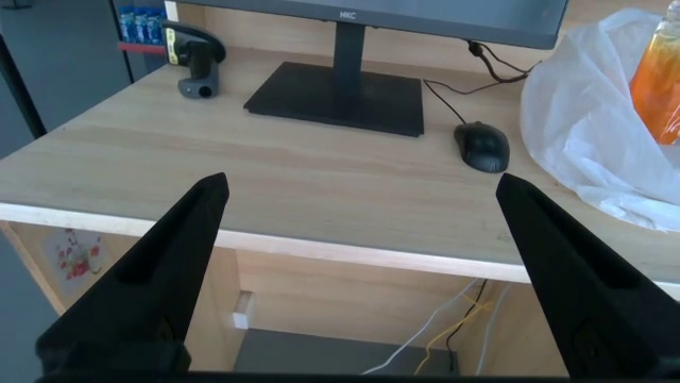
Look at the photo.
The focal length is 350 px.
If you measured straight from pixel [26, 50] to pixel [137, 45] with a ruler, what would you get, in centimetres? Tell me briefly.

It's about 73.0 cm.

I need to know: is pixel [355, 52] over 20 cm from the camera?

Yes.

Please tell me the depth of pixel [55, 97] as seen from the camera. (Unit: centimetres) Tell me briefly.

I'd say 191.8 cm.

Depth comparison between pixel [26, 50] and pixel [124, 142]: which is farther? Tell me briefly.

Pixel [26, 50], I'd say.

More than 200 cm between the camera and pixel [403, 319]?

No.

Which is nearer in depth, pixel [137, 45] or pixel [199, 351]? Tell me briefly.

Pixel [199, 351] sits closer.

